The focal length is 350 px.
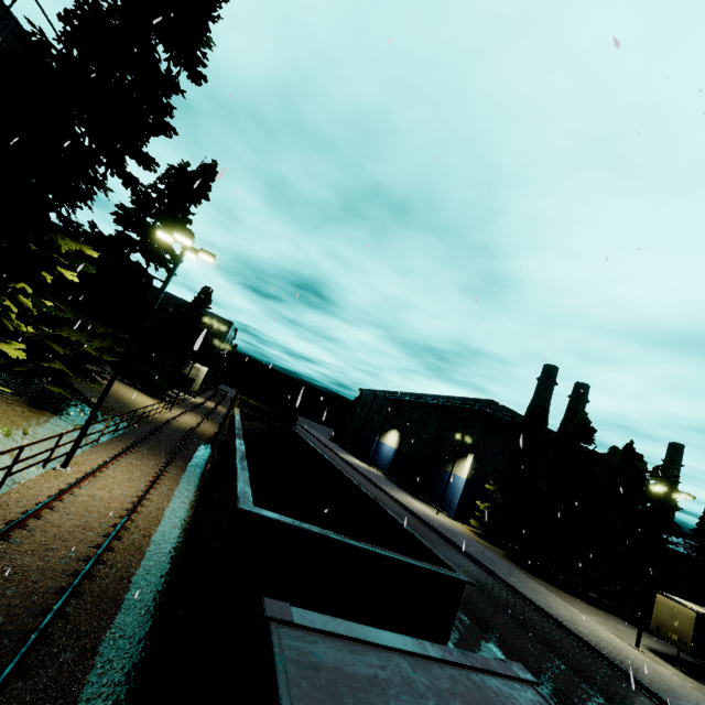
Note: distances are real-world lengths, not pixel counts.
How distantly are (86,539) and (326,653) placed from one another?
10.6 m

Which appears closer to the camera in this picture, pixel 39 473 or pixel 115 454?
pixel 39 473

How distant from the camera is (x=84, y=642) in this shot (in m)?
6.57

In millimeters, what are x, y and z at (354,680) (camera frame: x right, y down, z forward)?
(10, 2012, 2164)

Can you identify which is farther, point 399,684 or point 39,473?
point 39,473

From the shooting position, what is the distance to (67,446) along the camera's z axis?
50.6 feet

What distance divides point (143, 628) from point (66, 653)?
4.80 feet

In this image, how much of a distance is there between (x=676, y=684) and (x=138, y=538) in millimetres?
26350

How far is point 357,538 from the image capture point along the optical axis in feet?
15.6

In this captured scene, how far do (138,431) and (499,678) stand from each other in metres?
25.1

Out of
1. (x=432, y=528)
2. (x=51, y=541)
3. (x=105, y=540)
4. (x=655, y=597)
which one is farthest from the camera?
(x=432, y=528)

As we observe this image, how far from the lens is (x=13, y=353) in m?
12.9

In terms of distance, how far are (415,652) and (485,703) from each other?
528 mm

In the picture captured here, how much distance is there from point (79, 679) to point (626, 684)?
21.7m

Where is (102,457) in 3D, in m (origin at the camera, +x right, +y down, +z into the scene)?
(-11.13, 4.69, 15.72)

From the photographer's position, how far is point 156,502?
44.7ft

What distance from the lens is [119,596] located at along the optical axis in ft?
26.6

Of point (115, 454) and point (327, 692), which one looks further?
point (115, 454)

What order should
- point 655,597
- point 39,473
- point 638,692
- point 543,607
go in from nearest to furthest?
1. point 39,473
2. point 638,692
3. point 543,607
4. point 655,597

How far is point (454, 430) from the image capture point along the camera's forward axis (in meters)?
52.2

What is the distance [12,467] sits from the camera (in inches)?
414

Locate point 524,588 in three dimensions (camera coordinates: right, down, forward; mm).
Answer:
(11799, 16171, 24125)

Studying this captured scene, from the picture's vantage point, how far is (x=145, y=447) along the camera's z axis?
65.3 ft
